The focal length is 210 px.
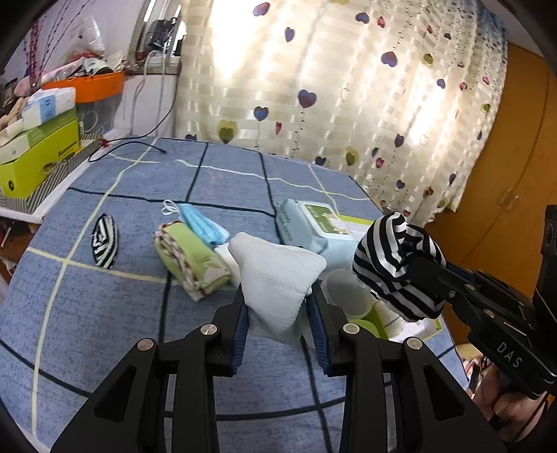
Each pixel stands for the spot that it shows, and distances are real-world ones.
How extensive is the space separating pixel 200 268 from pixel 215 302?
1.73 inches

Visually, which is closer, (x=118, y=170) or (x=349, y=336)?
(x=349, y=336)

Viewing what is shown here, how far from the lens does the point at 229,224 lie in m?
0.344

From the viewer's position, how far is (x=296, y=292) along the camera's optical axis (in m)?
0.097

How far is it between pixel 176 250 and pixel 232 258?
7.0 cm

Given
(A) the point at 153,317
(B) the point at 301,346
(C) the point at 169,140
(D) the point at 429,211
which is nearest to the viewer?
(A) the point at 153,317

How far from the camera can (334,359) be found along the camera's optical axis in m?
0.066

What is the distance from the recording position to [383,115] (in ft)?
2.006

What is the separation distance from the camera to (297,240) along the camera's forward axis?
0.316 metres

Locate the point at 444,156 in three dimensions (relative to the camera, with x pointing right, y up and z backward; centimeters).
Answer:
(78.8, 36.4, -73.3)

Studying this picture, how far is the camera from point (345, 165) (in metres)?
0.792

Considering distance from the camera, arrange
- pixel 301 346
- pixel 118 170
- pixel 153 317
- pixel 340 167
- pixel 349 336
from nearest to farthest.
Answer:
pixel 349 336, pixel 153 317, pixel 301 346, pixel 118 170, pixel 340 167

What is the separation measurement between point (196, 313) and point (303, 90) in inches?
27.38

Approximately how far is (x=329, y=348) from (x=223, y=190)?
389 millimetres

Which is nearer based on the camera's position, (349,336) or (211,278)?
(349,336)

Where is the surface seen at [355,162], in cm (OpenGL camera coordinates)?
(30.7, 27.7, -76.6)

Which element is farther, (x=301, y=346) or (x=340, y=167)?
(x=340, y=167)

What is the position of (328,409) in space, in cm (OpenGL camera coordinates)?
(5.6, -19.4, -17.2)

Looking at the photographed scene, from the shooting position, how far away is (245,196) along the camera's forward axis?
42.4 centimetres

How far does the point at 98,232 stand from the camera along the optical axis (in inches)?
8.40

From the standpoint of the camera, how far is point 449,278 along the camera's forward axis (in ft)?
0.333

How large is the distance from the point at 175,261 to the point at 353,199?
508mm

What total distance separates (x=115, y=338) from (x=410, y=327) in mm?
428
